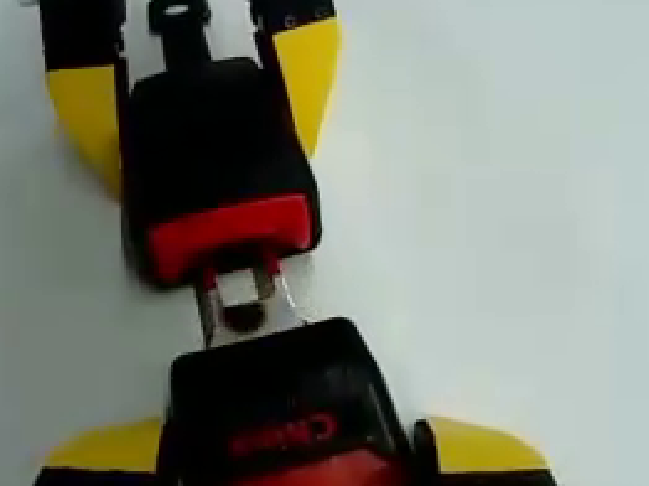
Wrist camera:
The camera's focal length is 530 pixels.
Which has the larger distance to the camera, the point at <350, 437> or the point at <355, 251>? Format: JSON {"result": "point at <355, 251>"}
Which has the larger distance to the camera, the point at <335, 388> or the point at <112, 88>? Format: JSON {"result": "point at <112, 88>"}
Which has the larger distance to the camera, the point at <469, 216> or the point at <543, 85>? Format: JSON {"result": "point at <543, 85>"}
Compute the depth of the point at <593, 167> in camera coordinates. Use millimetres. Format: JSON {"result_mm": 187}
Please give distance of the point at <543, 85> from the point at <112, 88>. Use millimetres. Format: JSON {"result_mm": 177}
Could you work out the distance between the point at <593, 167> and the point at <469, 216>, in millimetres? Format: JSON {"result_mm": 63}
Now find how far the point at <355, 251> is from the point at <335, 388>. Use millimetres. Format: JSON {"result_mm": 57}
